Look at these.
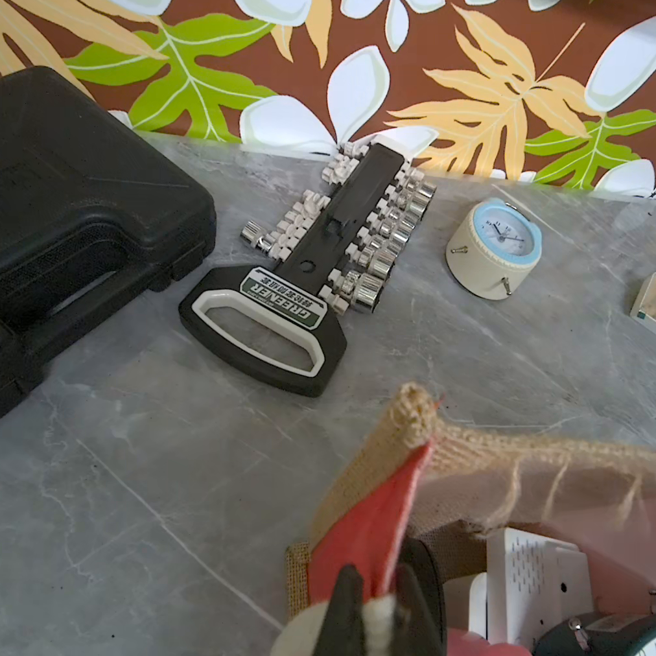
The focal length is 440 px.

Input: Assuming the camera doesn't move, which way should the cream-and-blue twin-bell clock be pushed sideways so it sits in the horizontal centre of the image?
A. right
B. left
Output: B
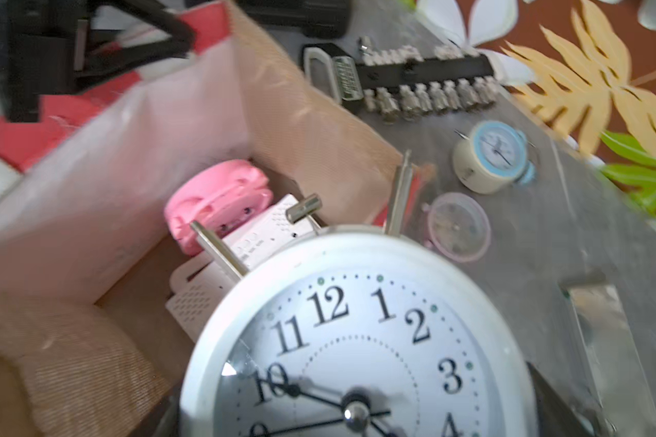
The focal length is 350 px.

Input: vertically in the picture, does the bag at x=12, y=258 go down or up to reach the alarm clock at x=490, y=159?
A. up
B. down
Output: A
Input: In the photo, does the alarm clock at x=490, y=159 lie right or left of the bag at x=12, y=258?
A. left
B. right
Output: B
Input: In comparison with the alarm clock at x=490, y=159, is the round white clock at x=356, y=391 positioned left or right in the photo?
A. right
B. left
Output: B
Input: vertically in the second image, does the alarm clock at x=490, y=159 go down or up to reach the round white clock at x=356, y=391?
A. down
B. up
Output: A
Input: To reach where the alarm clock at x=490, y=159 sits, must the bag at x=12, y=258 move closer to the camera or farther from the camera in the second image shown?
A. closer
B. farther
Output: B
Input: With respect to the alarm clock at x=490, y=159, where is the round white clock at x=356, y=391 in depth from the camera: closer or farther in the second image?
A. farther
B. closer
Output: B
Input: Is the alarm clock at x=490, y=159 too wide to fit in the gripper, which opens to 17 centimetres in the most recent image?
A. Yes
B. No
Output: B
